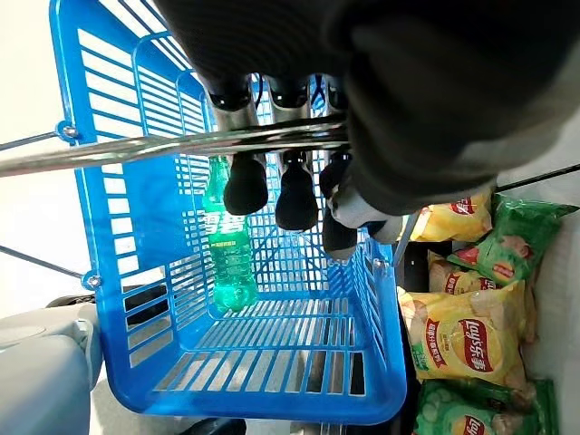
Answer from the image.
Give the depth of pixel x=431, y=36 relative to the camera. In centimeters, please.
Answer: Close to 4.6 cm.
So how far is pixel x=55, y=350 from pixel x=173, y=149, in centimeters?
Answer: About 19.9 cm.
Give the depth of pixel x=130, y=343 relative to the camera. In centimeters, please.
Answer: 28.2 cm from the camera.
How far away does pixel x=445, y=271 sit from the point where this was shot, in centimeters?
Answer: Its depth is about 59.9 cm.
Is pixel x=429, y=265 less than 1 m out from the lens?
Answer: Yes
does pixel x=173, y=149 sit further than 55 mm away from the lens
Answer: Yes
